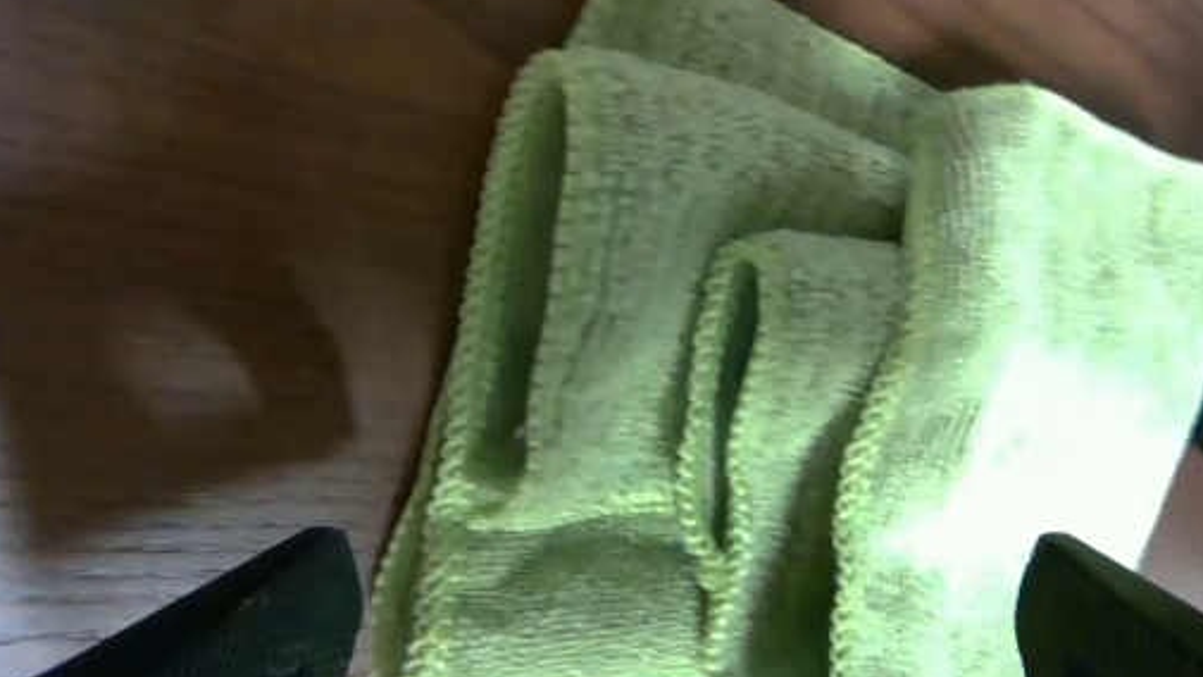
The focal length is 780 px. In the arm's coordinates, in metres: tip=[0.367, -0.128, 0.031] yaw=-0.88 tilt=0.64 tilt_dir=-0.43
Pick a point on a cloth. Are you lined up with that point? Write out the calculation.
Cloth: at (820, 370)
Going straight down, the gripper lands at: (583, 496)
Offset right in the picture ~ 0.034 m
Offset up in the picture ~ 0.017 m
Picture right, in the arm's axes = (cos(yaw), sin(yaw)) = (cos(-0.88), sin(-0.88)) = (0.637, -0.771)
Picture up, in the arm's axes = (-sin(yaw), cos(yaw)) = (0.771, 0.637)
Move = offset right * picture right + offset up * picture up = 0.034 * (0.637, -0.771) + 0.017 * (0.771, 0.637) = (0.035, -0.015) m
Target = tip + move = (0.367, -0.128) + (0.035, -0.015) = (0.402, -0.143) m
Length of the move = sqrt(0.035**2 + (-0.015)**2) = 0.038 m
Lined up (within 0.02 m)? 0.038 >= 0.02, so no
